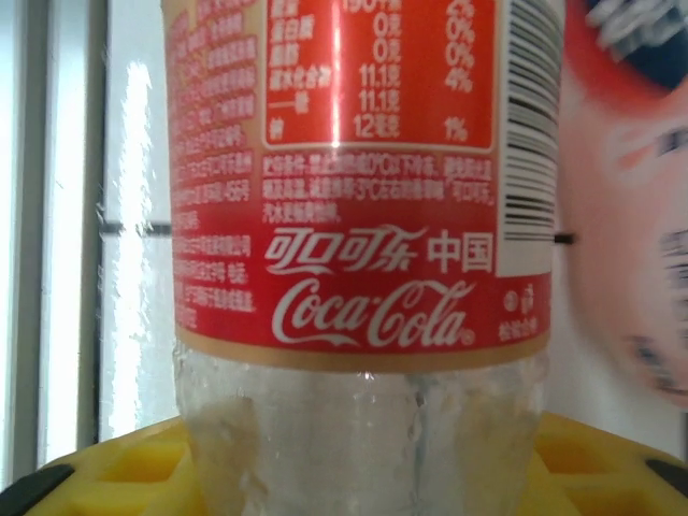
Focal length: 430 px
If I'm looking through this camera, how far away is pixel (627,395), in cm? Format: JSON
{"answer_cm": 14.8}
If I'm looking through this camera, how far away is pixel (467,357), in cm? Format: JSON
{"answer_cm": 5.7}
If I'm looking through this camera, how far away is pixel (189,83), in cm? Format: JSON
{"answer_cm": 6.1}
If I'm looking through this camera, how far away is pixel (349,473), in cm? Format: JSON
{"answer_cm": 5.4}
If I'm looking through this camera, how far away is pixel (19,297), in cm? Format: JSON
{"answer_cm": 11.7}
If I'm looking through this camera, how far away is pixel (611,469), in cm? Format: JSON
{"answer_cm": 6.1}
